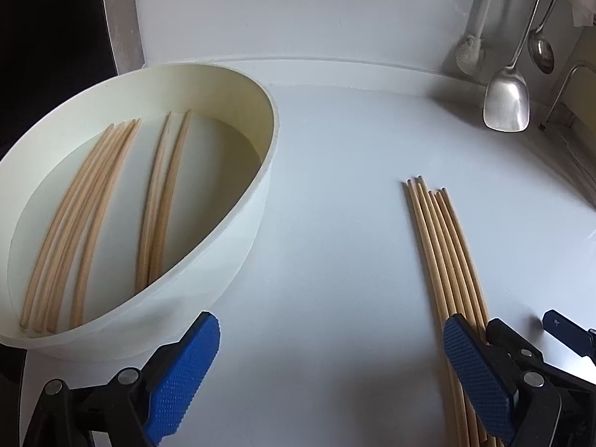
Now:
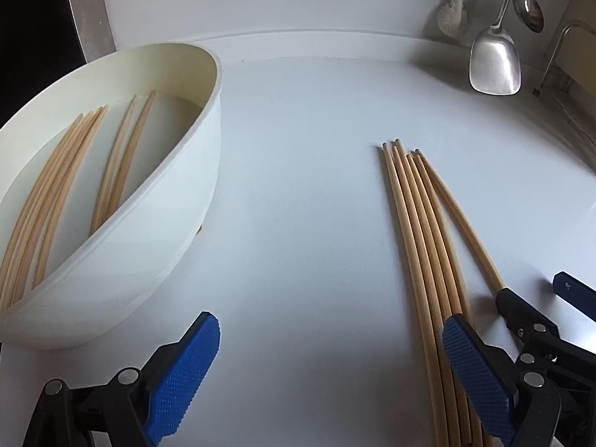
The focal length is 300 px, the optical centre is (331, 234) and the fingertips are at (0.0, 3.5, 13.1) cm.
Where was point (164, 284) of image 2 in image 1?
[213, 304]
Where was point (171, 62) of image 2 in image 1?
[210, 83]
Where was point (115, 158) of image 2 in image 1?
[157, 175]
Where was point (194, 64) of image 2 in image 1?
[234, 89]
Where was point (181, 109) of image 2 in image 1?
[222, 132]
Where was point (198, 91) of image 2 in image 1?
[239, 117]
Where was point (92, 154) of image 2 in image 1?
[130, 168]
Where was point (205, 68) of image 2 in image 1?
[248, 96]
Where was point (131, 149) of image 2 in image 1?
[174, 168]
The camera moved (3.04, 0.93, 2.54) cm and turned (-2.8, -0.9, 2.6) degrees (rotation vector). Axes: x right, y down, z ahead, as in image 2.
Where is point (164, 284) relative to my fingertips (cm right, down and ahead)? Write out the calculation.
In image 1: (213, 304)
Lens distortion: too large to triangulate
Depth by eye ≈ 16.4 cm
Right of the camera ≈ -10.4 cm
Down from the camera ≈ 3.1 cm
From the fingertips = (right, down, depth) - fingertips = (-10.4, 3.1, 16.4) - (0.0, 3.5, 13.1) = (-10.4, -0.4, 3.3) cm
Is that point where the fingertips would close? no
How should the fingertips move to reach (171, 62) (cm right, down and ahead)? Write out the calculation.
In image 1: (210, 83)
Lens distortion: too large to triangulate
Depth by eye ≈ 21.4 cm
Right of the camera ≈ -14.8 cm
Down from the camera ≈ -16.0 cm
From the fingertips = (right, down, depth) - fingertips = (-14.8, -16.0, 21.4) - (0.0, 3.5, 13.1) = (-14.8, -19.5, 8.3) cm
Is that point where the fingertips would close? no
